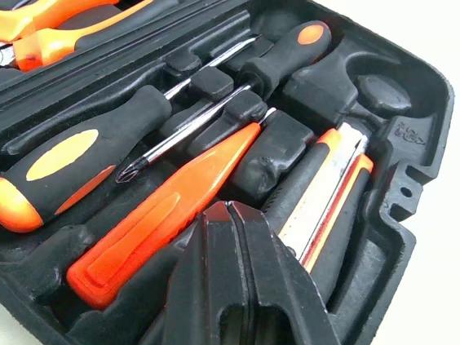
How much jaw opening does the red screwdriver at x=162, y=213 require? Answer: approximately 0.7in
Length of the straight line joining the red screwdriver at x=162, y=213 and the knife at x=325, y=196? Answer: approximately 2.5in
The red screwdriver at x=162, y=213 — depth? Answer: approximately 4.4in
